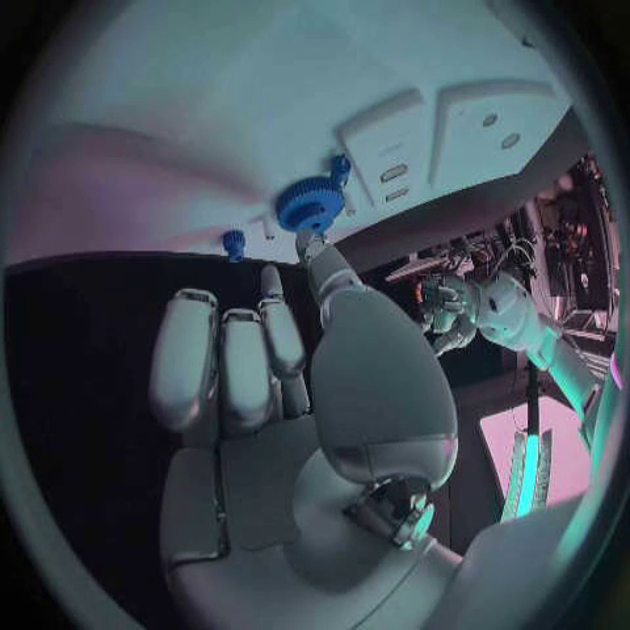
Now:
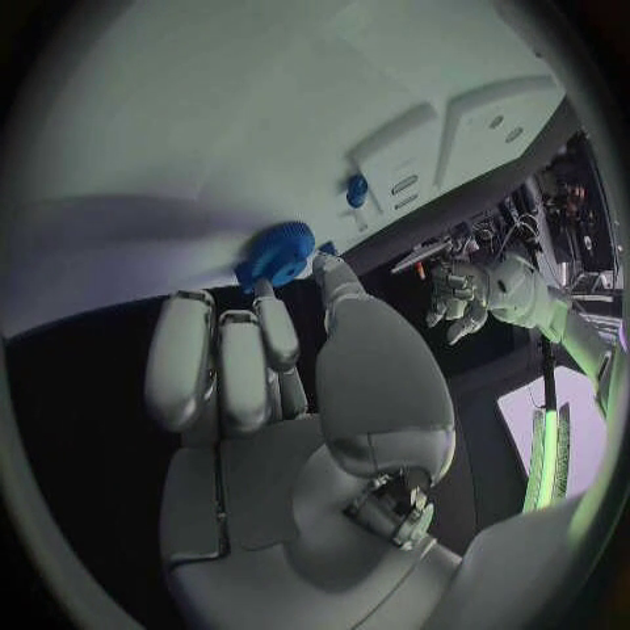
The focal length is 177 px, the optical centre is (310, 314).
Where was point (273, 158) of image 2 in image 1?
[262, 122]
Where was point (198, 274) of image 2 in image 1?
[187, 237]
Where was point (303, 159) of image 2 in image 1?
[291, 128]
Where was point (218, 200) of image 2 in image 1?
[209, 157]
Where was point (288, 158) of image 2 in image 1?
[275, 125]
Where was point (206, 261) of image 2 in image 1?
[194, 222]
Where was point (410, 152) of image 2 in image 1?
[398, 137]
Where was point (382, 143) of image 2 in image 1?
[368, 122]
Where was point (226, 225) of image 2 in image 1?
[215, 185]
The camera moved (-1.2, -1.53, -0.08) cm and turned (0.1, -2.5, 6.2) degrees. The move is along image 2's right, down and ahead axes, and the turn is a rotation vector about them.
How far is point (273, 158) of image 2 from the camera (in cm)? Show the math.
Match in image 1: (262, 122)
Lens distortion: too large to triangulate
Estimated depth ≈ 6.7 cm
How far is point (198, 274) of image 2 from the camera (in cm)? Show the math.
Match in image 1: (187, 237)
Lens distortion: too large to triangulate
Estimated depth ≈ 12.8 cm
